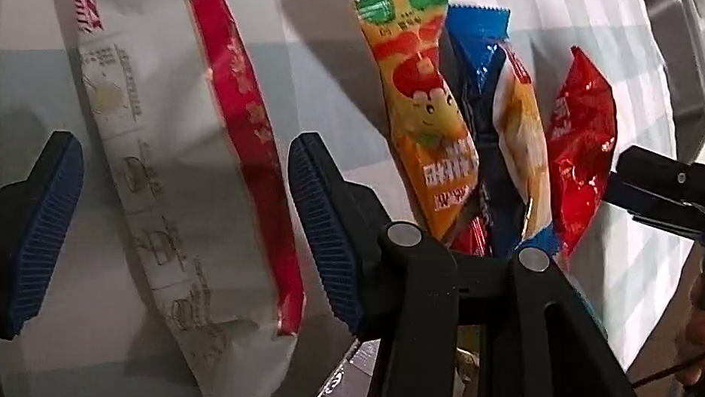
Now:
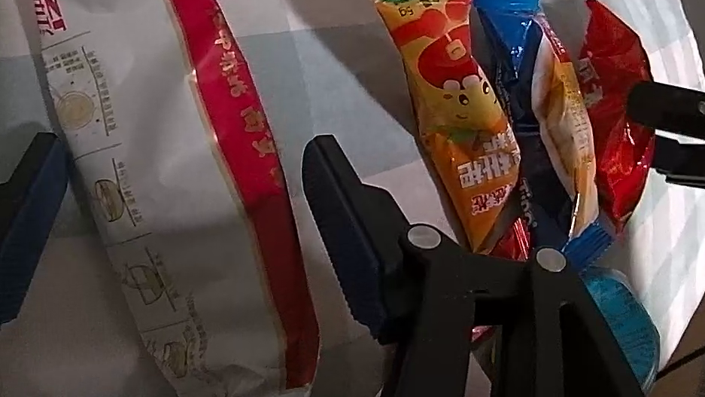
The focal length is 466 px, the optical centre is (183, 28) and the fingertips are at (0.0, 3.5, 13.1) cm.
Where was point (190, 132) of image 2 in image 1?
[204, 120]
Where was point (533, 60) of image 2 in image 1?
[496, 80]
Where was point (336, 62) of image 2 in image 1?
[324, 70]
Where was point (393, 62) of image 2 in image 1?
[371, 74]
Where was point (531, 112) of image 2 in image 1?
[492, 125]
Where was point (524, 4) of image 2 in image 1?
[492, 30]
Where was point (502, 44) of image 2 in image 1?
[470, 64]
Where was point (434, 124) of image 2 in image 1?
[404, 129]
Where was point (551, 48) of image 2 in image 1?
[513, 71]
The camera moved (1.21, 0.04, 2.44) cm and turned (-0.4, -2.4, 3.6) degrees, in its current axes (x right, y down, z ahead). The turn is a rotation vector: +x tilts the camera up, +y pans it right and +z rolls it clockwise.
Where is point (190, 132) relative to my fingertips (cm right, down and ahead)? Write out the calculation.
In image 1: (204, 120)
Lens distortion: small
With the camera's turn undone = (204, 120) rotated by (0.4, 2.4, -3.6) degrees = (229, 115)
Parallax in x = 229 − 190 = 39 px
Pixels from centre = 229 − 183 = 46 px
Depth = (focal length × move right − pixels from centre × move ahead) ÷ parallax = (466 × 1.21 − 46 × 2.44) ÷ 39 = (563.86 − 112.24) ÷ 39 = 451.62 ÷ 39 = 11.6 cm
Right of the camera = (x − centre x) × depth ÷ focal length = (190 − 183) × 11.6 ÷ 466 = 0.2 cm
Down from the camera = (y − centre y) × depth ÷ focal length = (132 − 28) × 11.6 ÷ 466 = 2.6 cm
From the fingertips = (right, down, depth) − fingertips = (0.2, 2.6, 11.6) − (0.0, 3.5, 13.1) = (0.2, -0.9, -1.5) cm
Between the fingers? maybe
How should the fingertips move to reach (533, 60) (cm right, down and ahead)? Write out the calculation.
In image 1: (496, 80)
Lens distortion: too large to triangulate
Estimated depth ≈ 14.6 cm
Right of the camera ≈ 13.9 cm
Down from the camera ≈ 1.3 cm
From the fingertips = (right, down, depth) − fingertips = (13.9, 1.3, 14.6) − (0.0, 3.5, 13.1) = (13.9, -2.2, 1.5) cm
Between the fingers? no
